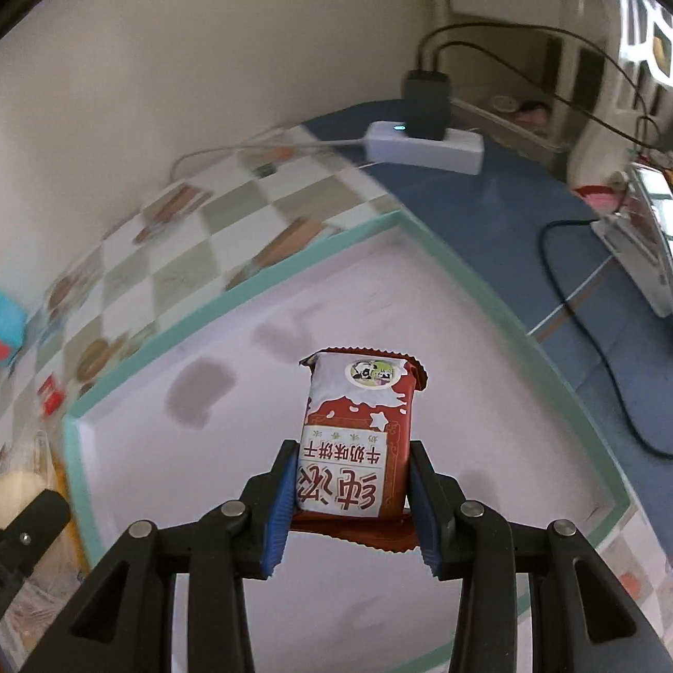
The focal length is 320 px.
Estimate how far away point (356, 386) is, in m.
0.12
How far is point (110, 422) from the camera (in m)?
0.19
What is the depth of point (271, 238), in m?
0.24
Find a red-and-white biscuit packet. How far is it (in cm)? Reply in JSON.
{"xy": [352, 468], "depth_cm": 10.0}
